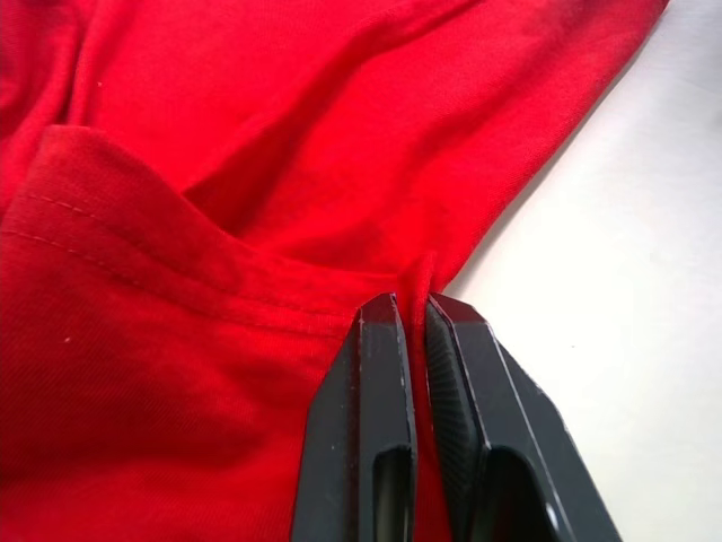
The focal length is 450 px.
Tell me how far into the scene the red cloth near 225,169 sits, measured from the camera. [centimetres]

10.8 centimetres

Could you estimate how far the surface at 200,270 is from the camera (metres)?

0.092 metres

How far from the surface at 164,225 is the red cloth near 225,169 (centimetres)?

2.6 centimetres

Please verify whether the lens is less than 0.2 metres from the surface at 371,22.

yes

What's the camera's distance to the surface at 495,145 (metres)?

0.120 metres

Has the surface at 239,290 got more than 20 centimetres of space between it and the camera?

no

